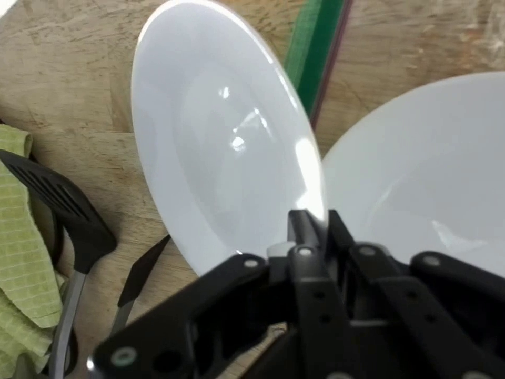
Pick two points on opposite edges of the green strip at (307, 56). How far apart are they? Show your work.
True size ≈ 2.6 cm
Edges: (288, 50), (333, 64)
Size in the image = sqrt((333 - 288)^2 + (64 - 50)^2) = 47 px
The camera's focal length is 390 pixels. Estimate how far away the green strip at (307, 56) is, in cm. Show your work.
Depth = focal length * true size / size in the image = 390 * 2.6 / 47 = 21.6 cm
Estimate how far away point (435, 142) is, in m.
0.168
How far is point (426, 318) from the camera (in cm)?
8.9
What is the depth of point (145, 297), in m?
0.312
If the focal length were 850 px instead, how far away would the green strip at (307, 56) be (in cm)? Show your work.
Depth = focal length * true size / size in the image = 850 * 2.6 / 47 = 47.0 cm
